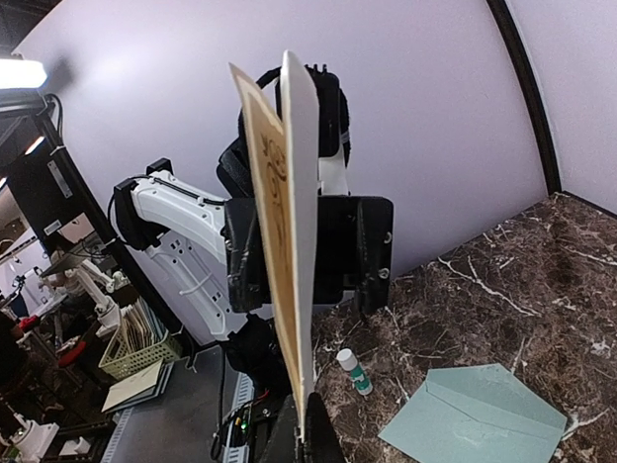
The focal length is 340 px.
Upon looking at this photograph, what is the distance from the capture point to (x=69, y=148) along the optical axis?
0.627m

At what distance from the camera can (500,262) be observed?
57.5 centimetres

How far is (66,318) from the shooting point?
9.729 feet

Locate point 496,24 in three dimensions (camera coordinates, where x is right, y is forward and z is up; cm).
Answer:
(41.4, 56.8, 45.3)

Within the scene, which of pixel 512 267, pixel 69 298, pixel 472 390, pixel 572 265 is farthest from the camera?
pixel 69 298

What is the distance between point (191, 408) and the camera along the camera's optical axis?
2.024ft

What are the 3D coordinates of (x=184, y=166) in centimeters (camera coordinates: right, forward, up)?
(-25.6, 66.0, 13.4)

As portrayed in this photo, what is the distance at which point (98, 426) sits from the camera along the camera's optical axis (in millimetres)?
632

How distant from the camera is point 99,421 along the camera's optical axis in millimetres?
654

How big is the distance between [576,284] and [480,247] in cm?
24.0

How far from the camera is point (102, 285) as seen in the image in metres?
1.186

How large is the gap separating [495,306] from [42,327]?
3.875m

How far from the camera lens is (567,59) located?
458 millimetres

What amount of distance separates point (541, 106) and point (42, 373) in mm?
3550

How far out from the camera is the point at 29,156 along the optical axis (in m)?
0.660

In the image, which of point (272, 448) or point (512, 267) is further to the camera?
point (512, 267)

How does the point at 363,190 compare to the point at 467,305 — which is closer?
the point at 467,305

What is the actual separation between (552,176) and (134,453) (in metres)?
1.134

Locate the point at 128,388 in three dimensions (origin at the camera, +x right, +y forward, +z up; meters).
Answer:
(-0.481, 0.752, -0.419)

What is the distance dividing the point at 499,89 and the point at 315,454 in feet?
2.582

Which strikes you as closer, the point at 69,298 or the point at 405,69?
the point at 405,69

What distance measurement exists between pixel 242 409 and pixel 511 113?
830 mm

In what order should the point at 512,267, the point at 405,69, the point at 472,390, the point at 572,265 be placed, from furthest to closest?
1. the point at 405,69
2. the point at 512,267
3. the point at 572,265
4. the point at 472,390
